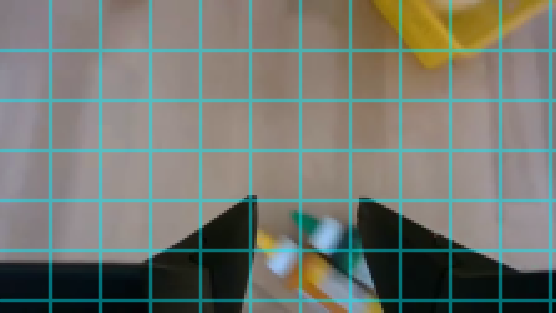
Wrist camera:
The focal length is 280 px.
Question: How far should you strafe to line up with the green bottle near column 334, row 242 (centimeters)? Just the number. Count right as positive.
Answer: +3.0

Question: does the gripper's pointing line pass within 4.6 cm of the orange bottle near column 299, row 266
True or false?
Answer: False.

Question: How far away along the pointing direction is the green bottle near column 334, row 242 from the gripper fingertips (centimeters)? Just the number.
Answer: 8.1

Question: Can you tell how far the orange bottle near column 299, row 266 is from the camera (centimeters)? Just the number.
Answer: 20.7

